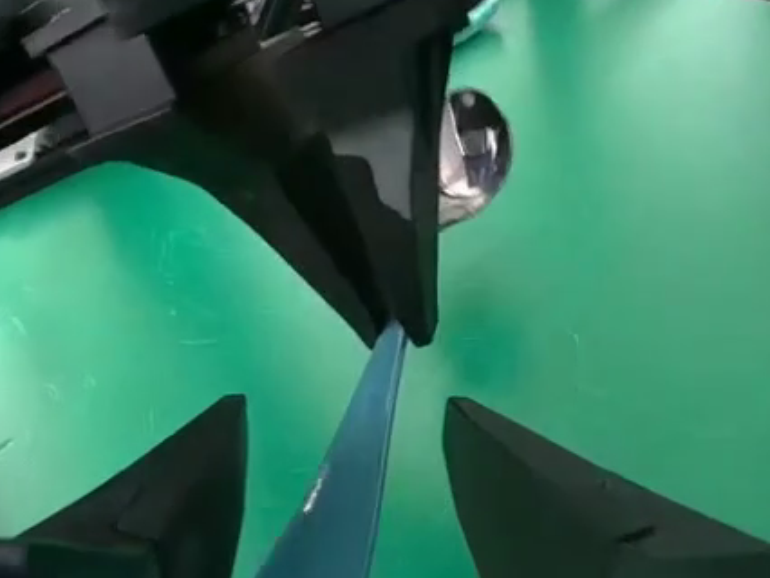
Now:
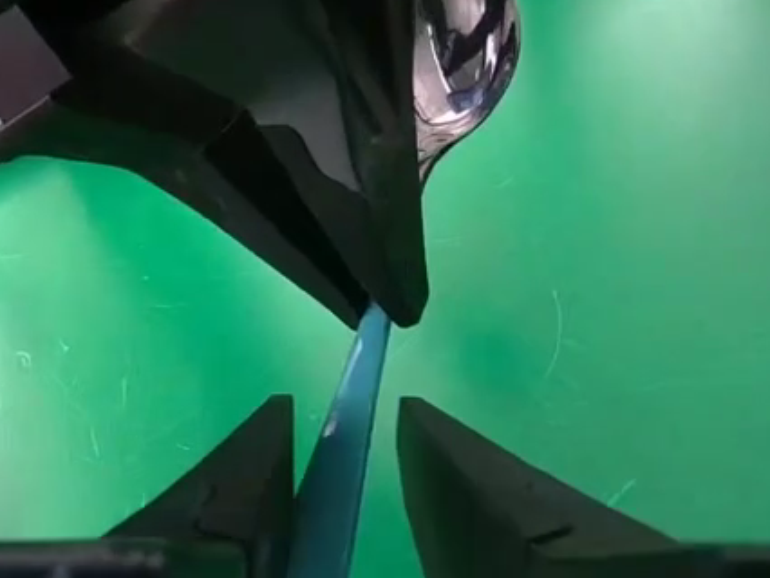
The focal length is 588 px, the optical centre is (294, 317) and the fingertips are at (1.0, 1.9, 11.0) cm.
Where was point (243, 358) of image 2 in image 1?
[268, 394]
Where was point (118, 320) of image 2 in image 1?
[145, 355]
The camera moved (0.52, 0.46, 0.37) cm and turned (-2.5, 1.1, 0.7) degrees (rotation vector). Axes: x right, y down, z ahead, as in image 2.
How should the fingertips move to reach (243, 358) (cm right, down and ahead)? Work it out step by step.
In image 1: (268, 394)
Lens distortion: small
Without the rotation = (268, 394) rotated by (2.5, -1.1, -0.7) degrees = (258, 368)
Disparity in x = 258 - 243 = 15 px
Pixels from centre = 258 - 294 = -36 px
Depth = (focal length * move right - pixels from centre * move ahead) / disparity = (588 * 0.52 - (-36) * 0.37) / 15 = (305.76 - (-13.32)) / 15 = 319.08 / 15 = 21.3 cm
Right of the camera = (x - centre x) * depth / focal length = (243 - 294) * 21.3 / 588 = -1.8 cm
Down from the camera = (y - centre y) * depth / focal length = (358 - 317) * 21.3 / 588 = 1.5 cm
Offset = (right, down, depth) - fingertips = (-1.8, 1.5, 21.3) - (1.0, 1.9, 11.0) = (-2.8, -0.4, 10.3) cm
Would closing now pinch that exact spot? no
